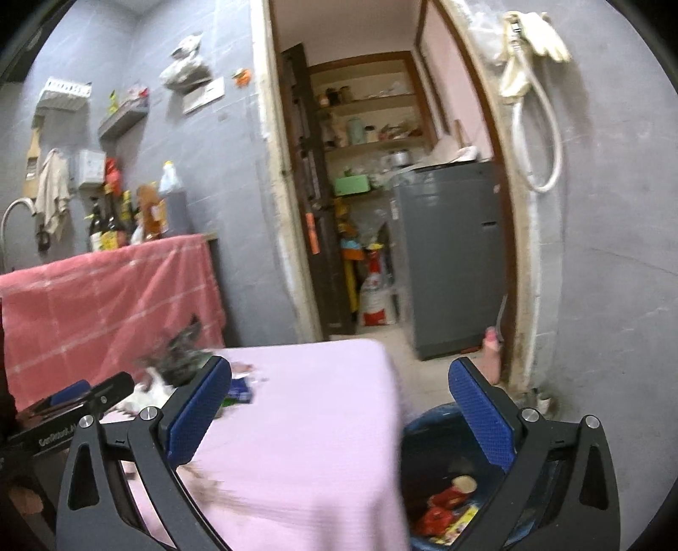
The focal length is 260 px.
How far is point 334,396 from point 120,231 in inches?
31.87

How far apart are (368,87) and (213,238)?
1811 mm

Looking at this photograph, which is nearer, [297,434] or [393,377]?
[297,434]

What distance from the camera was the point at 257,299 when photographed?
2.486 ft

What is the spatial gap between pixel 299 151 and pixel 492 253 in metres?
1.175

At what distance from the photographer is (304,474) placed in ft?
0.595

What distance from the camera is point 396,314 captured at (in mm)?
1620

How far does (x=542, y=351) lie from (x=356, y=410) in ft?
2.540

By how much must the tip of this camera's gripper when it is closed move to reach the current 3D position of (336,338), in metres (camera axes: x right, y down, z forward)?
(-0.002, 0.300, 1.430)

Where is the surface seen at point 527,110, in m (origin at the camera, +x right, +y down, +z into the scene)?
(0.560, -0.504, 0.479)

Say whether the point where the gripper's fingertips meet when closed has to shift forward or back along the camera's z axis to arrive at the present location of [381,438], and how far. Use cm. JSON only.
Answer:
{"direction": "forward", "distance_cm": 8.4}

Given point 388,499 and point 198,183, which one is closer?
point 388,499

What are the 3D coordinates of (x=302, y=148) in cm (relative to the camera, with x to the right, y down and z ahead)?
(-20.1, -79.3, 138.7)

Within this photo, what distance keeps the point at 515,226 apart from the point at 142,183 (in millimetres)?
1281

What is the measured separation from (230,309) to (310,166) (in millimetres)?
995

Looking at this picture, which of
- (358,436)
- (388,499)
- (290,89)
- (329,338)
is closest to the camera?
(388,499)

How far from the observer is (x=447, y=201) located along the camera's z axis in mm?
945

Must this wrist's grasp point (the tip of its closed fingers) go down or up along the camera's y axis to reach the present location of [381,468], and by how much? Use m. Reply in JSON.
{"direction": "down", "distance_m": 0.120}

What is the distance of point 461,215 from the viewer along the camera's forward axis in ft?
3.121

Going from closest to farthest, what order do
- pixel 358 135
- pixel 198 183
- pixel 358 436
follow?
pixel 358 436
pixel 198 183
pixel 358 135

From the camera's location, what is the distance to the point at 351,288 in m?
1.662

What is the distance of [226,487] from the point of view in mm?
162

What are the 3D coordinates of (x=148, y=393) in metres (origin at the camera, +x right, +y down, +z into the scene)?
(-0.279, 0.164, 0.285)

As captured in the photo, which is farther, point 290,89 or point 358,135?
point 358,135

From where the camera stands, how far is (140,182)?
0.722 meters

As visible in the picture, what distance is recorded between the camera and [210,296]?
0.659 metres

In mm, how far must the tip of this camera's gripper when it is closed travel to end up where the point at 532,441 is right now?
99
